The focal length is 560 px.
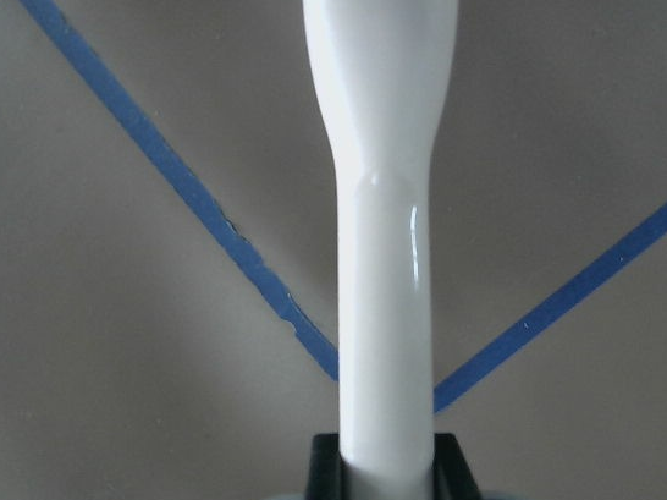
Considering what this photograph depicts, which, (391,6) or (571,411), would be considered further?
(571,411)

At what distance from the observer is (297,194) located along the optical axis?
22.3 cm

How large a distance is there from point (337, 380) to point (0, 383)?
0.448 feet

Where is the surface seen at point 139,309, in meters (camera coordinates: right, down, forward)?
(-0.076, 0.024, 0.224)

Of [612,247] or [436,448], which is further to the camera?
[612,247]

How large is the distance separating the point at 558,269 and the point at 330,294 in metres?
0.09

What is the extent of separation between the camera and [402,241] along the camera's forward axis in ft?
0.45

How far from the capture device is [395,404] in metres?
0.14

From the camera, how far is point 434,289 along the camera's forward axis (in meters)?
0.23

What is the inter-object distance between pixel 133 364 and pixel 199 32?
0.13 metres

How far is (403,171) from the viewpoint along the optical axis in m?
0.14

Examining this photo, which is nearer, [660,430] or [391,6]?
[391,6]

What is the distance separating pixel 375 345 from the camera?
136 millimetres

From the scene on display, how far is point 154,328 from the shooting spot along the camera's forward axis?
0.23m

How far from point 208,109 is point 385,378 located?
0.14m

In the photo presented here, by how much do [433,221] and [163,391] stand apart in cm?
12.9

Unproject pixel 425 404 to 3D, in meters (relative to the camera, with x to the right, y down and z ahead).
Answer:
(0.023, 0.038, 0.138)

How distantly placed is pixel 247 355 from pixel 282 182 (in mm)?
70

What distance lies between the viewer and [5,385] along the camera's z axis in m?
0.23

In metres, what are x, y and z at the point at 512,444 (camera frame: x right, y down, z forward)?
(0.075, 0.082, 0.235)

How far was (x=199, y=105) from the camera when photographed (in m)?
0.22
